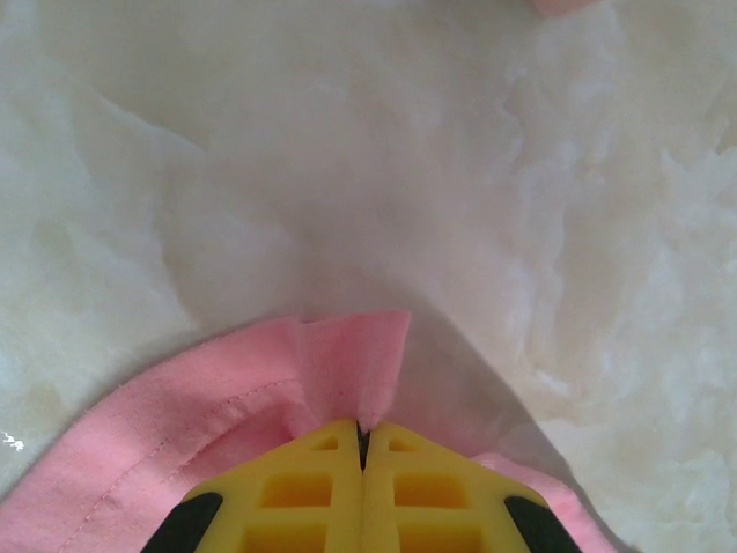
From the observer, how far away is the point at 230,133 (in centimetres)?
10.2

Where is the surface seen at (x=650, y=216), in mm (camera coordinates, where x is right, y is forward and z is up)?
(89, 143, 19)

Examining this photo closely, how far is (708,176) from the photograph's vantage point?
148 millimetres

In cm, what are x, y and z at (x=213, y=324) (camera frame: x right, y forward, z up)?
(-3.7, 10.8, -1.2)

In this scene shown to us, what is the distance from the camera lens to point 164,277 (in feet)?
0.338

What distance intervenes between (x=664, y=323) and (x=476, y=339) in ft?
0.235

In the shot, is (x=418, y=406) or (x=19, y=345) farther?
(x=418, y=406)

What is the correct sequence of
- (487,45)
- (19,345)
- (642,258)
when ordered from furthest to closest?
(642,258)
(487,45)
(19,345)

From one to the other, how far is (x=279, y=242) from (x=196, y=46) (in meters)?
0.046

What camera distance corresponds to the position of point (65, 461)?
3.99 inches

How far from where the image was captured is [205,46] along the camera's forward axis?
9.8 cm

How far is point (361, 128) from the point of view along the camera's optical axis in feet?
0.365

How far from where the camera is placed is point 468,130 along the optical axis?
120 millimetres

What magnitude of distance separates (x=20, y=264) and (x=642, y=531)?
21.3 centimetres

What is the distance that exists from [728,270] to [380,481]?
156mm

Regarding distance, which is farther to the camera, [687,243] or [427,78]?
[687,243]

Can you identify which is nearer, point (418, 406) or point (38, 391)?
point (38, 391)

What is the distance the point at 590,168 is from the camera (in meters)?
0.134

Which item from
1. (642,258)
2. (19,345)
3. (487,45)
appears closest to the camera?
(19,345)

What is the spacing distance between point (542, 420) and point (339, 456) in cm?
9.2

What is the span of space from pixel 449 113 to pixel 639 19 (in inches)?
2.57

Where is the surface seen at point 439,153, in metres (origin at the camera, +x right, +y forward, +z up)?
(0.018, 0.118, 0.032)

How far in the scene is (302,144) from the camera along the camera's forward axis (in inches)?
4.24
